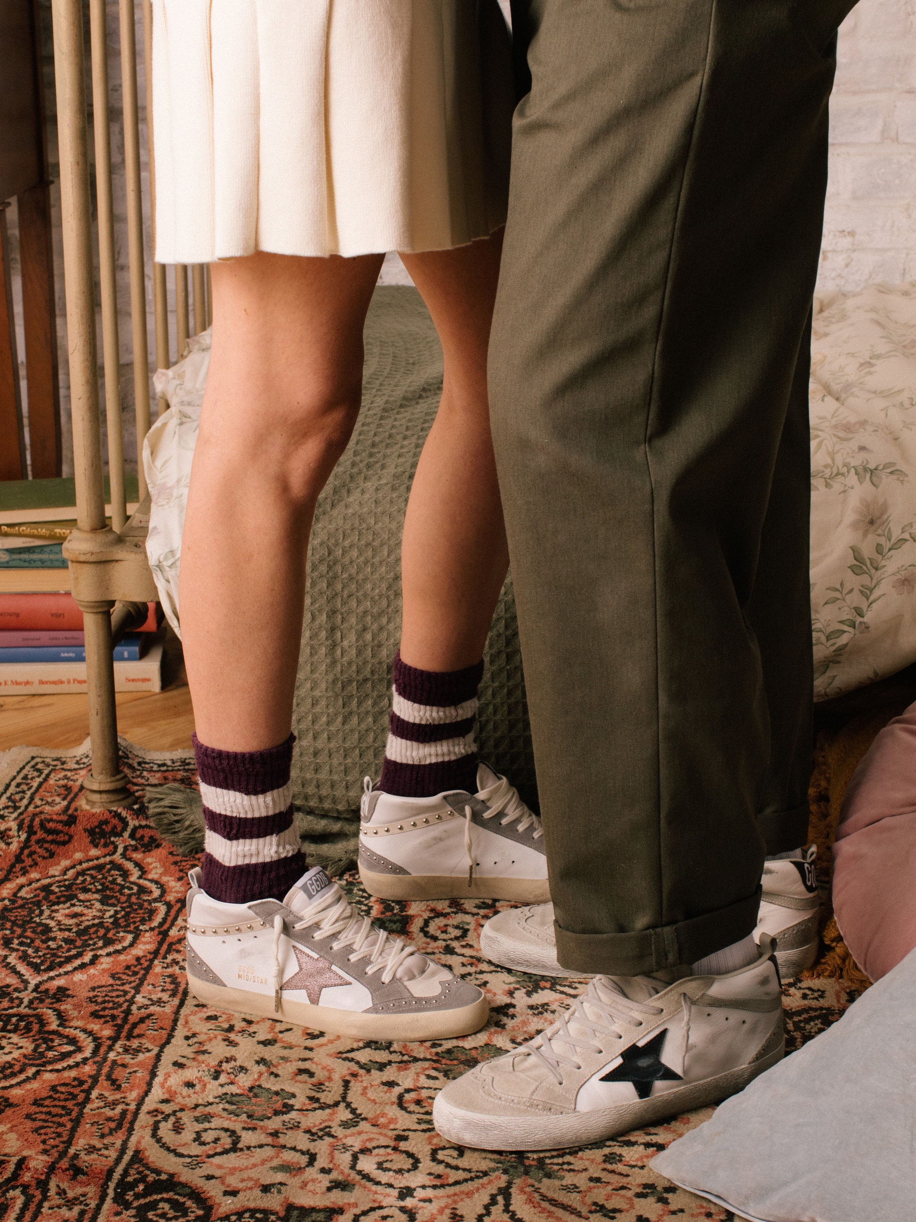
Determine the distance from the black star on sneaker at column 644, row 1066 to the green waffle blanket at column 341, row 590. 68.9 cm.
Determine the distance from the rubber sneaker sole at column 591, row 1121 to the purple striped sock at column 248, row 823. 37.0 cm.
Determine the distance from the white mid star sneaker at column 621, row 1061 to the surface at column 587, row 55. 72.6 cm.
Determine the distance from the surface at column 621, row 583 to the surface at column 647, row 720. 9.9 cm.
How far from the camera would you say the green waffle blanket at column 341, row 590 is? 168.3 cm.
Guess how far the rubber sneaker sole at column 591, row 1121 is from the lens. 115.0 cm.
